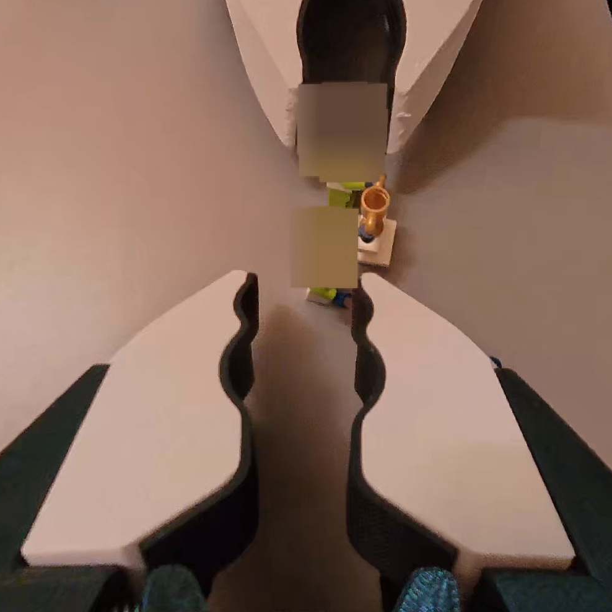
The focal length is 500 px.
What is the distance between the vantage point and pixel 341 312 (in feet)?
0.54

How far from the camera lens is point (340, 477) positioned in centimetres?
15.1

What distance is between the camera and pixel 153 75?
0.18 metres

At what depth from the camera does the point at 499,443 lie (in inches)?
3.07

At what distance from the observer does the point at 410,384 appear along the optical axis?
89 millimetres

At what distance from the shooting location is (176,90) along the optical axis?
0.591 feet

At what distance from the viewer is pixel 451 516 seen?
0.218 feet

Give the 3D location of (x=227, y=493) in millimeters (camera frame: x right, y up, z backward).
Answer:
(-11, -26, -69)

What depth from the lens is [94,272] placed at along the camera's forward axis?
0.16m

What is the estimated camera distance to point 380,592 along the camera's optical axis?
0.14 m

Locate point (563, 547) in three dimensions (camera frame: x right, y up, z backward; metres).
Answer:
(0.033, -0.031, -0.063)

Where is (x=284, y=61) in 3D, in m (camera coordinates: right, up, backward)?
(-0.006, 0.068, -0.139)
